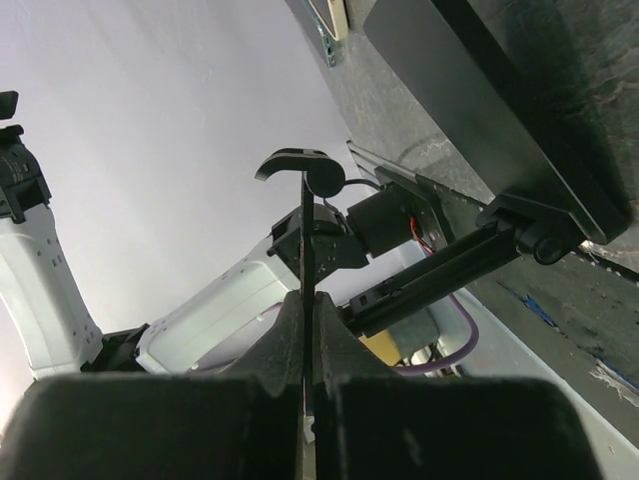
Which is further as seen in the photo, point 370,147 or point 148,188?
point 148,188

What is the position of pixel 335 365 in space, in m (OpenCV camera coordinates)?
(0.004, 0.025, 0.077)

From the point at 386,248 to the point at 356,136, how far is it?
234mm

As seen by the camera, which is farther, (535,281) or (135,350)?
(135,350)

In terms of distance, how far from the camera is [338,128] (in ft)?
2.283

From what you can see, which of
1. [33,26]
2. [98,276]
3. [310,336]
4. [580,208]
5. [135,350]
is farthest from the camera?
[98,276]

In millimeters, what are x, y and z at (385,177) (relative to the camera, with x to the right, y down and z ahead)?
(79, -74, 454)

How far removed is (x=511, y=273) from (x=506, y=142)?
14.0 centimetres

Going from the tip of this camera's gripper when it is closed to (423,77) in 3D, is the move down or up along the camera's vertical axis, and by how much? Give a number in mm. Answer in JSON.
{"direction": "up", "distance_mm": 84}

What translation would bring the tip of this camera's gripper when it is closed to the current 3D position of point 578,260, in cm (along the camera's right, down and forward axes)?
(11.5, -1.2, 1.9)

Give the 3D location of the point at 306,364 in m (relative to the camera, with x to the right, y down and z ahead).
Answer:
(-0.002, 0.026, 0.082)

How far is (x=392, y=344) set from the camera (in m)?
0.721

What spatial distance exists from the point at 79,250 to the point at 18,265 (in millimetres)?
380

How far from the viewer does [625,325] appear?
0.156 meters

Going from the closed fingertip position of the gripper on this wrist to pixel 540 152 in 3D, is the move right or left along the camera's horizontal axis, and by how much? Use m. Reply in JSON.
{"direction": "right", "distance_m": 0.071}

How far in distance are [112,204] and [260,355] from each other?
71.4cm

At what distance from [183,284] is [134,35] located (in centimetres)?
43.8

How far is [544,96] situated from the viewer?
0.137m

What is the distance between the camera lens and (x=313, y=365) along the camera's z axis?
8.1 cm

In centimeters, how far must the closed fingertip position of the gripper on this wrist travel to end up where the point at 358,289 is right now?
64.7

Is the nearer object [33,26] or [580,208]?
[580,208]

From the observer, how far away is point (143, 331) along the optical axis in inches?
17.87

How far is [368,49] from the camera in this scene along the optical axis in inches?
12.05

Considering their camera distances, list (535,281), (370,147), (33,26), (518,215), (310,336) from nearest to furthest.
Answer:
1. (310,336)
2. (518,215)
3. (535,281)
4. (370,147)
5. (33,26)

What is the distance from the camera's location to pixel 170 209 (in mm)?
711

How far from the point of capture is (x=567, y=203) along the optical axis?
0.127 m

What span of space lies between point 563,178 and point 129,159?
0.698 metres
